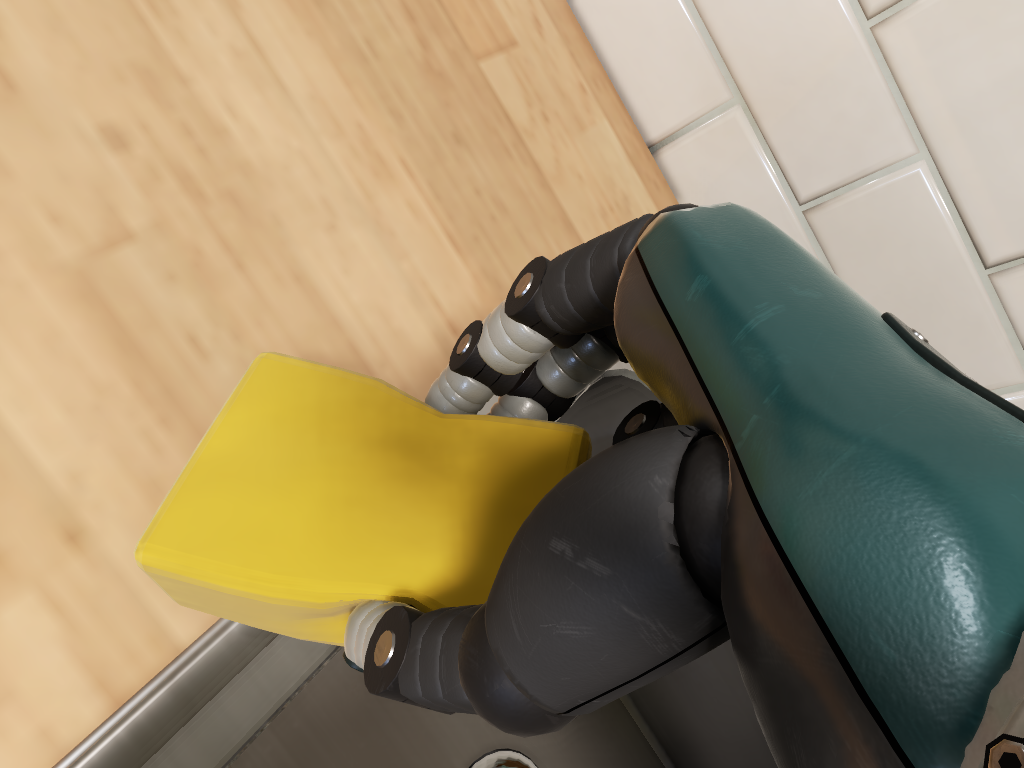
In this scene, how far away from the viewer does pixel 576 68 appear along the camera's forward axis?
0.494m

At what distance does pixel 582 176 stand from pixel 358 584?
34.8 cm

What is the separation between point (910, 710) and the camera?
0.068 meters

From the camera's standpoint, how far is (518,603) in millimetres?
112

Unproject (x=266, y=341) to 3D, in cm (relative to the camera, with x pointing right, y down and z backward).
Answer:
(-9.5, -1.6, -31.2)

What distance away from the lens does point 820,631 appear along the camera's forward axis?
75 mm

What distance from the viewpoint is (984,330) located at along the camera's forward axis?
47.0 cm

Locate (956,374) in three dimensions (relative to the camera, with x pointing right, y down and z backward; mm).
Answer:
(52, -1, -94)

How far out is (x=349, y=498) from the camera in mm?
187

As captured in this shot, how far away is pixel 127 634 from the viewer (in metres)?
0.255

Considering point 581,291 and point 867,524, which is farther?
point 581,291

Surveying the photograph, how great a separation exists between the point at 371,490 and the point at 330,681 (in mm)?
331

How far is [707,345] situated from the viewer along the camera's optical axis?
4.24 inches

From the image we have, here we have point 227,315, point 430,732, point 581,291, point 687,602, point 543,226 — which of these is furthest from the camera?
point 430,732

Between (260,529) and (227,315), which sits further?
(227,315)

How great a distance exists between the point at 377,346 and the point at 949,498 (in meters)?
0.290

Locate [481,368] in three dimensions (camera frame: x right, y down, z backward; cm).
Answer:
(-0.7, -0.4, -19.4)

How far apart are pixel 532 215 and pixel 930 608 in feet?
1.248

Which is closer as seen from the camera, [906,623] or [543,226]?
[906,623]

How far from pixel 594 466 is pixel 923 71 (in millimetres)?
410

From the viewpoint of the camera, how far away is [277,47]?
0.349 metres

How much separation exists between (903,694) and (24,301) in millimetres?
274

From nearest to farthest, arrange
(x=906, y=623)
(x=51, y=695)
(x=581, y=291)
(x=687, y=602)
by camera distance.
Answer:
(x=906, y=623) < (x=687, y=602) < (x=581, y=291) < (x=51, y=695)
